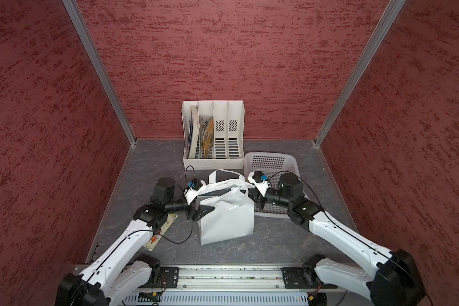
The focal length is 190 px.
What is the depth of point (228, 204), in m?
0.673
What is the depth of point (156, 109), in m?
1.093
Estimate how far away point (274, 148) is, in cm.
119.7
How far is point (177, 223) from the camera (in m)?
0.894
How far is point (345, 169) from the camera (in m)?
1.012
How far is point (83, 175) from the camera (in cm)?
80.9
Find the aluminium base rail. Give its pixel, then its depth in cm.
(192, 279), 76.4 cm
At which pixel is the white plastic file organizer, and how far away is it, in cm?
(213, 131), 104.8 cm
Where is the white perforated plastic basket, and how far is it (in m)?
(272, 165), 1.058 m
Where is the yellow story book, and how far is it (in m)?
(206, 127), 0.969 m
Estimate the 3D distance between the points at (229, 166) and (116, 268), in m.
0.711
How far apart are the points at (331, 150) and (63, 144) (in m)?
1.301
